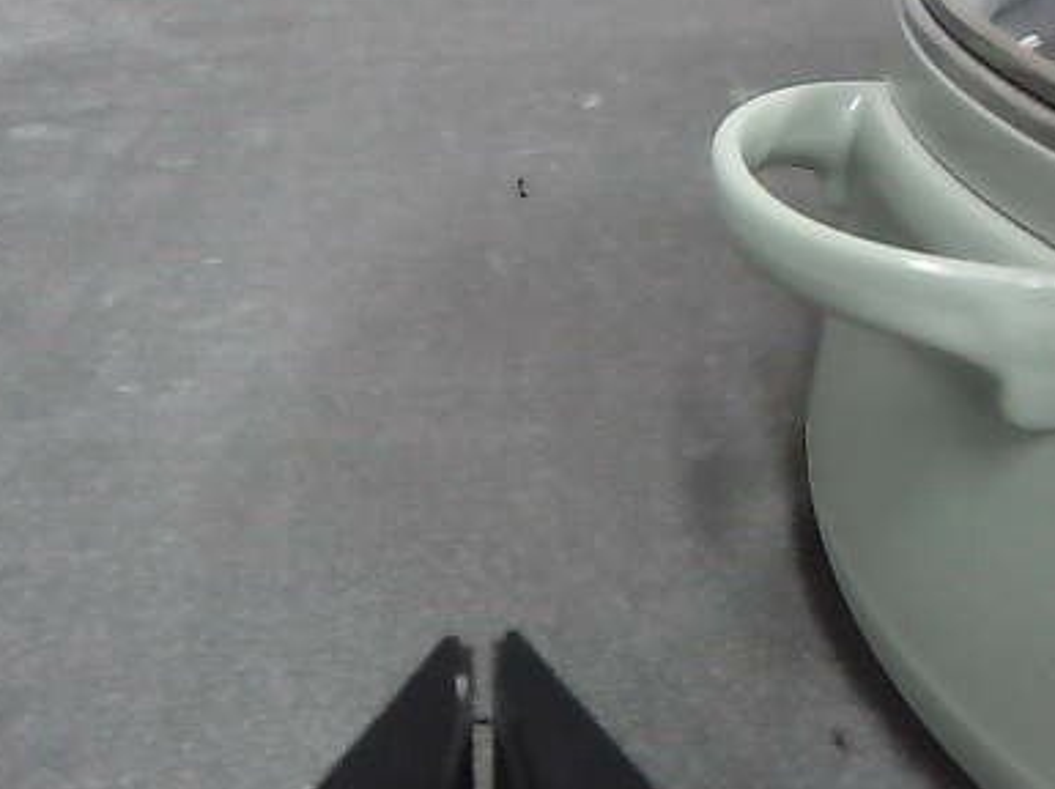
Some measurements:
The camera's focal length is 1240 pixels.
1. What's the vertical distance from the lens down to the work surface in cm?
The camera is at 21.2 cm.
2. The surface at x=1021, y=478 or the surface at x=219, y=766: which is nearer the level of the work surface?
The surface at x=219, y=766 is lower.
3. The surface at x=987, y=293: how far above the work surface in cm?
Its height is 12.3 cm.
